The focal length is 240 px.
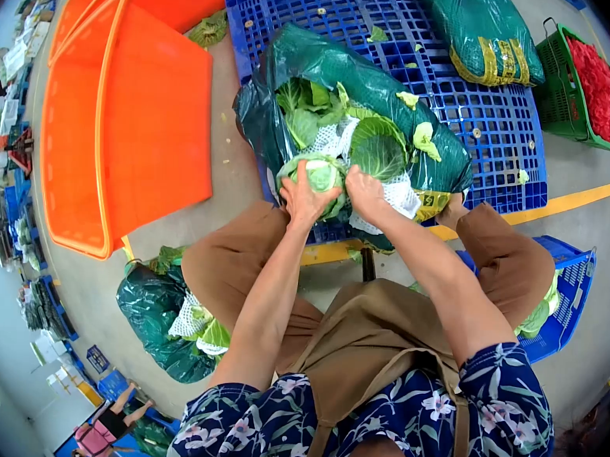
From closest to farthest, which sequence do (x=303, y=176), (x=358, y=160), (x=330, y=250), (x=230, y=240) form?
(x=230, y=240)
(x=303, y=176)
(x=358, y=160)
(x=330, y=250)

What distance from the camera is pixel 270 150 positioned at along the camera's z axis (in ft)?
2.062

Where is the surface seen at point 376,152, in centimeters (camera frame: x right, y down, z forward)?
(18.9, -20.0, 59.3)

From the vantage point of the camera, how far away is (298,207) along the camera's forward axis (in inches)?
18.16

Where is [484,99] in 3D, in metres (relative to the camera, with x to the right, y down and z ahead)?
(0.638, -0.452, 0.580)

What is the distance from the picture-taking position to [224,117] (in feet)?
2.960

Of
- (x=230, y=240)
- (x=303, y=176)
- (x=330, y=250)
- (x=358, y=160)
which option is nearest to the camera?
(x=230, y=240)

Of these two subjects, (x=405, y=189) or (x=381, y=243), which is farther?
(x=381, y=243)

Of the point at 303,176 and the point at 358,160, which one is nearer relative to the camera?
the point at 303,176

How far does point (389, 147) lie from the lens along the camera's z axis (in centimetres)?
57.4

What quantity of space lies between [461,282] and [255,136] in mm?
594

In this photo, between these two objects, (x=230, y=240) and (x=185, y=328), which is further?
(x=185, y=328)

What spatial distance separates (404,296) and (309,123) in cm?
47.8

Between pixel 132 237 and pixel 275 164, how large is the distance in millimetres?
1089

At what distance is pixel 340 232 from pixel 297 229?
0.381 m

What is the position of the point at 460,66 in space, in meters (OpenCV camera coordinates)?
(0.466, -0.477, 0.478)

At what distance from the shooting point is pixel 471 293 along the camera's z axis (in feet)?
0.782

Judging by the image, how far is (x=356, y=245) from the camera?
0.934 metres

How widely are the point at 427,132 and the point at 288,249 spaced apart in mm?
456

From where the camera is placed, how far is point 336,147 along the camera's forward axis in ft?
1.993

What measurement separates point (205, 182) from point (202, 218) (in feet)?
0.667

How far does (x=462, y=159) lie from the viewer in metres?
0.523

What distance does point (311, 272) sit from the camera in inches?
39.60
